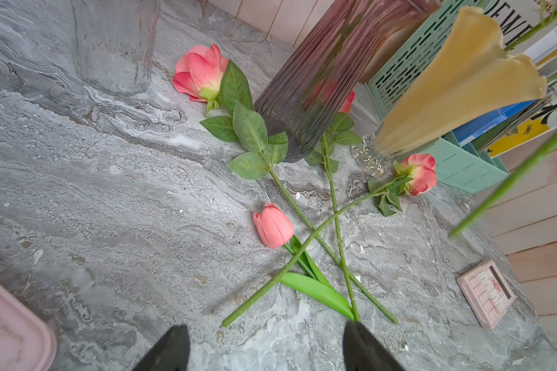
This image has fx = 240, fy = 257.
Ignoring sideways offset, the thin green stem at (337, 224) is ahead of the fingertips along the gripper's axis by 21 cm.
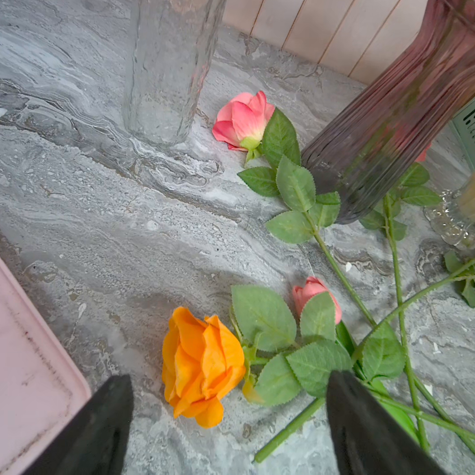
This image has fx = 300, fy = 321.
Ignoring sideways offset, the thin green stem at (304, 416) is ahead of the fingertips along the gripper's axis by 8 cm.
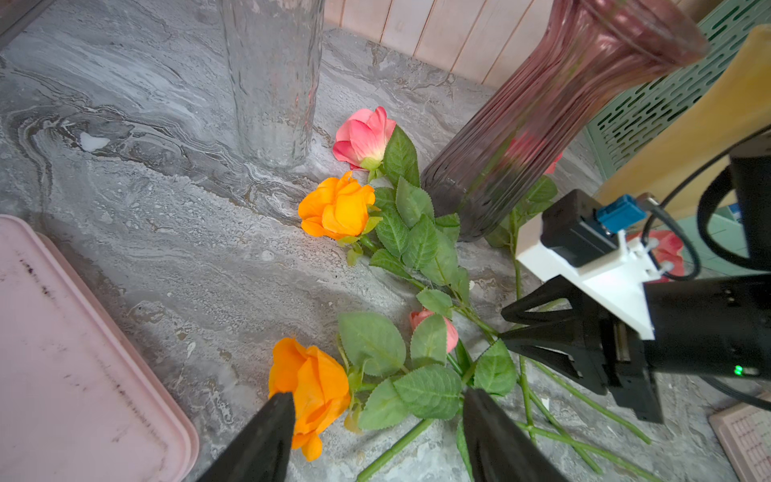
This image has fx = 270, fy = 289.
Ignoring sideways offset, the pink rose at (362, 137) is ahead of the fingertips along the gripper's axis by 24 cm.
